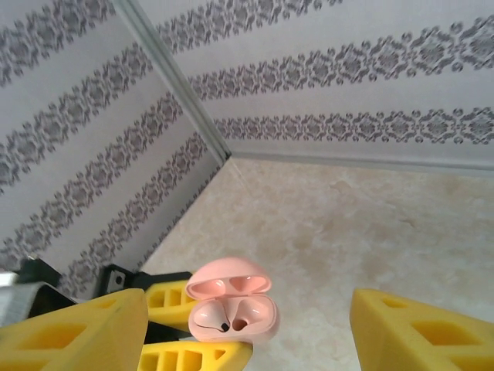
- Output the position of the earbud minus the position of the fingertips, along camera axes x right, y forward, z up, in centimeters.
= -1.9, 6.5, -3.2
